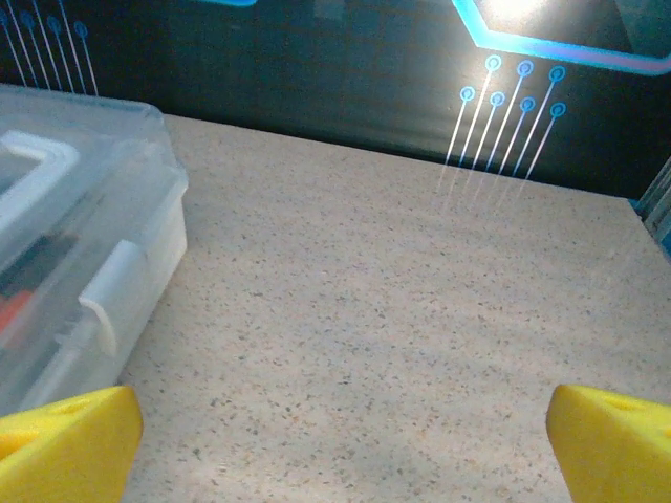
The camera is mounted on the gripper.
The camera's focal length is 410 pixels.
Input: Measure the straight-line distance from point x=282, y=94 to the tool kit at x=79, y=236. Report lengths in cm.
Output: About 38.2 centimeters.
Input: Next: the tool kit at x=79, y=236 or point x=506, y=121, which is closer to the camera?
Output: The tool kit at x=79, y=236.
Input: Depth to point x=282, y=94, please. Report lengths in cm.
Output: About 53.8 centimeters.
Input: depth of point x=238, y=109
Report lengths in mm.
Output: About 560 millimeters.
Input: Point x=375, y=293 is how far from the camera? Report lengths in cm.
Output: About 34.8 centimeters.
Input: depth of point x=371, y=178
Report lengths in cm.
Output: About 48.9 centimeters.
